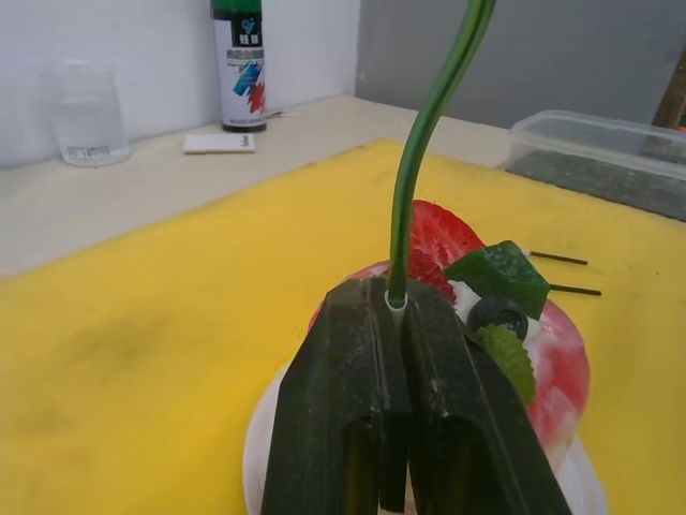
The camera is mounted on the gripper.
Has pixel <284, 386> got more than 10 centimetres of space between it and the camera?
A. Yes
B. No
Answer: B
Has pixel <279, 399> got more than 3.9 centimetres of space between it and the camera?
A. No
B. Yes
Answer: B
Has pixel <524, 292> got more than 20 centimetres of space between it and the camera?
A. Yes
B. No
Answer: B
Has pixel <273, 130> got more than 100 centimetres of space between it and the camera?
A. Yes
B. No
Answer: B
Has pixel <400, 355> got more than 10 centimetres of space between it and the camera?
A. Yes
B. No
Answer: B
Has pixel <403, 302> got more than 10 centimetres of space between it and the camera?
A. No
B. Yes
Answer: A
